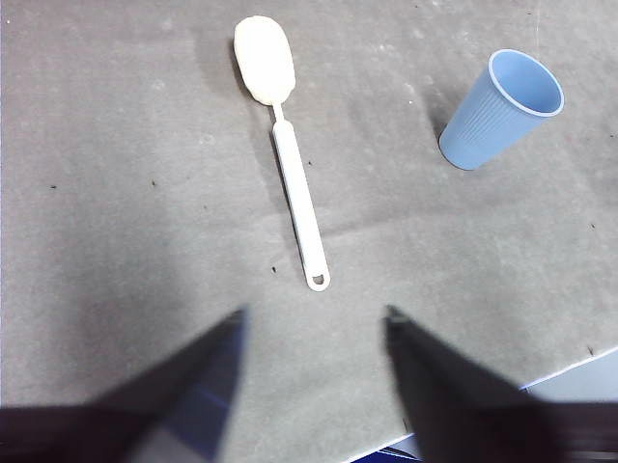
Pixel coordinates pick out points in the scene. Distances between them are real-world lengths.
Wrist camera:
Operator: How far is the spot at (416, 119) located from the spot at (308, 168)?
Robot: 16.2 cm
Operator: How far is the spot at (528, 171) to the spot at (329, 177)?
Robot: 25.9 cm
Operator: How far back from the lens is the spot at (324, 52)?
Robot: 50.9 cm
Operator: Are the camera and the spot at (594, 122) less than 30 cm apart? (Y/N)
Robot: N
Operator: Which one is closer up, the spot at (592, 255) or the spot at (329, 177)?
Robot: The spot at (329, 177)
